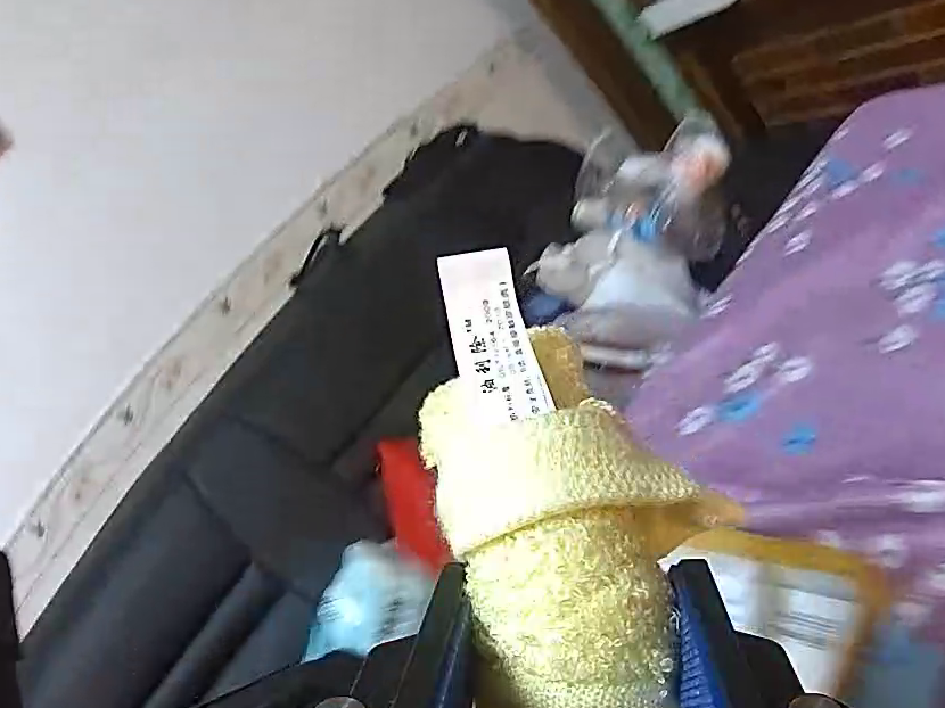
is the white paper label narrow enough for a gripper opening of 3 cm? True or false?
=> True
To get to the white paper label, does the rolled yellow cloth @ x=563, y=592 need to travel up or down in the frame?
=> Up
